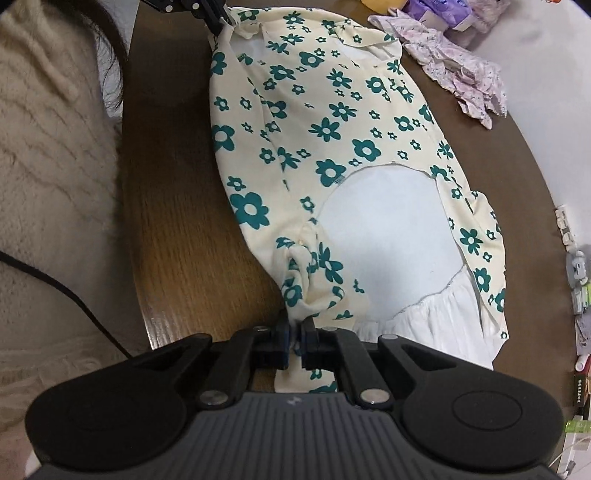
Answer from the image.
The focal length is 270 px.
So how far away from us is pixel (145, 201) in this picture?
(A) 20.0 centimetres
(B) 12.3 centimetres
A
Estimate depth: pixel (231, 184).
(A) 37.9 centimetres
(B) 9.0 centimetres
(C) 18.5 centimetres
C
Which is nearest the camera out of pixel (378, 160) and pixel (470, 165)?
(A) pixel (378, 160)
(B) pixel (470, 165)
A
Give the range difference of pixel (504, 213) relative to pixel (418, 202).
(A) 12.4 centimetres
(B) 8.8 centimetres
B
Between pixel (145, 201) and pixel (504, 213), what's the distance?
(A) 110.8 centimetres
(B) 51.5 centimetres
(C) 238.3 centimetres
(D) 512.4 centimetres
B
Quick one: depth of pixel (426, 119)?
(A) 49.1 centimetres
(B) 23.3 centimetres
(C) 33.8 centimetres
C
